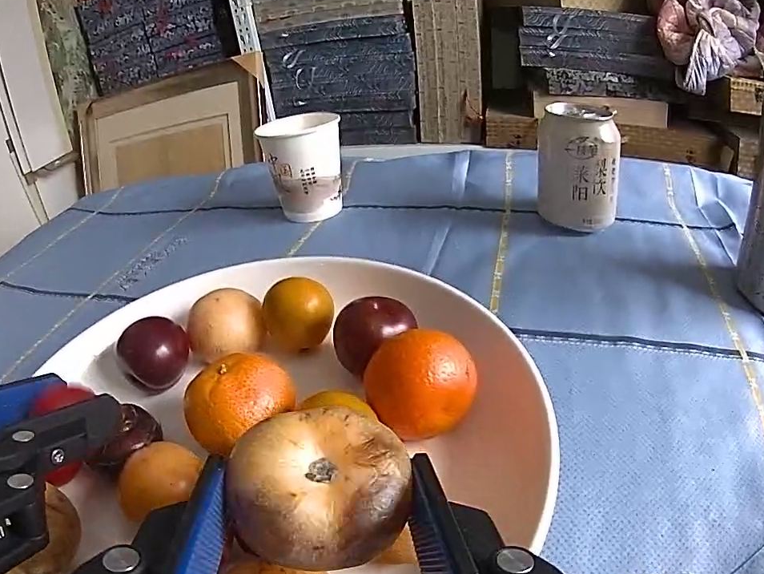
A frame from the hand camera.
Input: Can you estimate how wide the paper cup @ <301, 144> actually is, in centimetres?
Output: 5.7 centimetres
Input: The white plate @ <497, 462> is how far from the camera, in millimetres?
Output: 172 millimetres
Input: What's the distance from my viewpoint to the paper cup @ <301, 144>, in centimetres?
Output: 37.1 centimetres
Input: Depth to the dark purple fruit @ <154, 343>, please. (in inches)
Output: 9.4 inches
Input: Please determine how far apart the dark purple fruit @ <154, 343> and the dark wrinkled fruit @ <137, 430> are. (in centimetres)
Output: 5.1 centimetres
